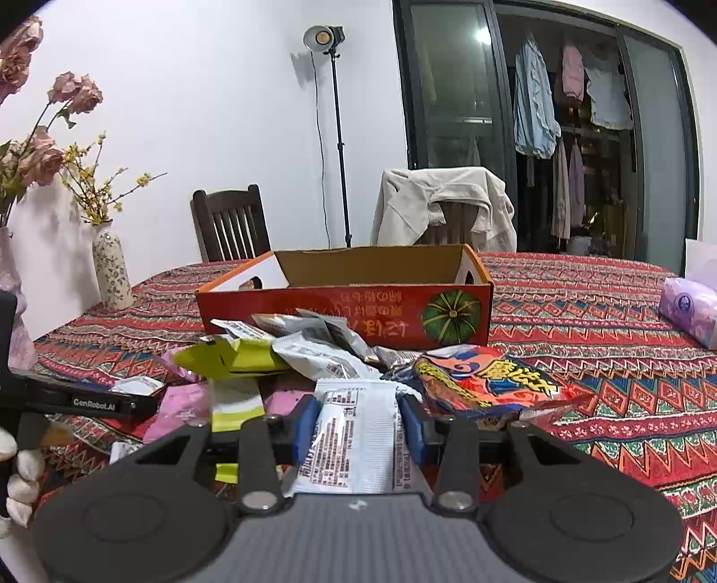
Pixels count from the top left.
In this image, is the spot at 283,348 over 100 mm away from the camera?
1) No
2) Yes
2
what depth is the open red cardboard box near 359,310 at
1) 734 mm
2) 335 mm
2
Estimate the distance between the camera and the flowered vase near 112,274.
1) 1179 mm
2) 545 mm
2
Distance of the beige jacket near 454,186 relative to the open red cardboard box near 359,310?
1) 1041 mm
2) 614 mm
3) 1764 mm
1
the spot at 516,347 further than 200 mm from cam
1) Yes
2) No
1
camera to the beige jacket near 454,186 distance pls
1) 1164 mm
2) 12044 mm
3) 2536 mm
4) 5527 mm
1
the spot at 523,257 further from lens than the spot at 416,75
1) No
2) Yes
1
